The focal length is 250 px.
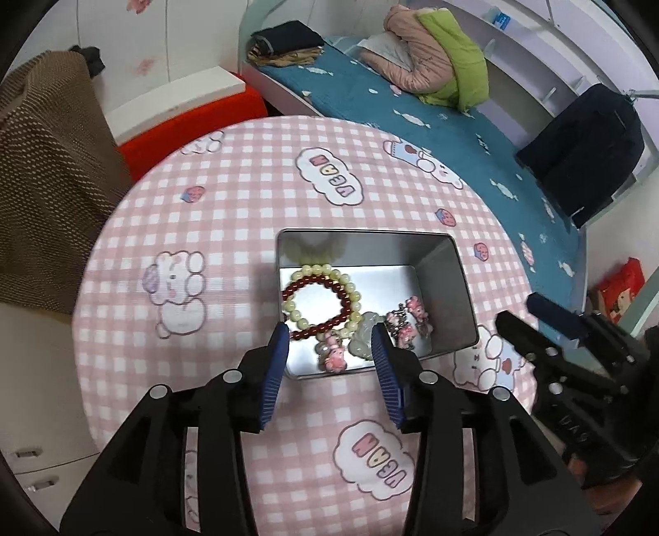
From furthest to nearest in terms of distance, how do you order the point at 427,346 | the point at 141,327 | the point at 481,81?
1. the point at 481,81
2. the point at 427,346
3. the point at 141,327

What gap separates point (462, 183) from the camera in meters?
0.340

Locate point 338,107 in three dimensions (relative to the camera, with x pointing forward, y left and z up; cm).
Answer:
(81.3, -3.0, 59.0)

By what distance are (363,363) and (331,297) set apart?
6.3 centimetres

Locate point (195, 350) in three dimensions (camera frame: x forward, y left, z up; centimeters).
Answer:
(17.6, 11.0, -6.9)

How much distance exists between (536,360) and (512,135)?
1.759 m

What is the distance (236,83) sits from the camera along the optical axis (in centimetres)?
81.6

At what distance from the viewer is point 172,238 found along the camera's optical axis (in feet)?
0.680

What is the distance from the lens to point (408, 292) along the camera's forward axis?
0.786 ft

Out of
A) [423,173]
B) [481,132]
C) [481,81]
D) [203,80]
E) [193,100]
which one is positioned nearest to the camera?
[423,173]

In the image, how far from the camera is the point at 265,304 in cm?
20.6

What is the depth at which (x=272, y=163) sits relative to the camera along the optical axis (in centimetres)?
26.8

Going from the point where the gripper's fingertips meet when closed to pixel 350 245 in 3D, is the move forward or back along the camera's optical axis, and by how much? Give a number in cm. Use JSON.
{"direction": "forward", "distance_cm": 6.3}

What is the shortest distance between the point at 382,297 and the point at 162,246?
216 millimetres

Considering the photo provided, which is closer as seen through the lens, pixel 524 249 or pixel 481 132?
pixel 524 249

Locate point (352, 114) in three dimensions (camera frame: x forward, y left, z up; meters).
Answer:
(0.811, -0.083, 0.554)

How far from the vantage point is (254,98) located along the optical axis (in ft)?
2.966

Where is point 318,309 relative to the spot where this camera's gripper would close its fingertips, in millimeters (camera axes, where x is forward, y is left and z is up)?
(83, 10, -2)

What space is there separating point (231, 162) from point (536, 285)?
976mm

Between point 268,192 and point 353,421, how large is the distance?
23.2cm

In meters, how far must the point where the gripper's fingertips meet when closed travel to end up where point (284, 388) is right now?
0.088

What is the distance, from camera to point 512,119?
1.100m

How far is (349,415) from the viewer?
0.599 ft

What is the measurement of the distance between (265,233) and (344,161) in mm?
142

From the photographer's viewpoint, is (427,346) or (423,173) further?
(423,173)

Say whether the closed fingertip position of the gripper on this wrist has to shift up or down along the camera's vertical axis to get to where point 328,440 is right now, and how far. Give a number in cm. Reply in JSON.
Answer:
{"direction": "down", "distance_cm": 10.7}

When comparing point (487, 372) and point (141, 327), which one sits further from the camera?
point (487, 372)
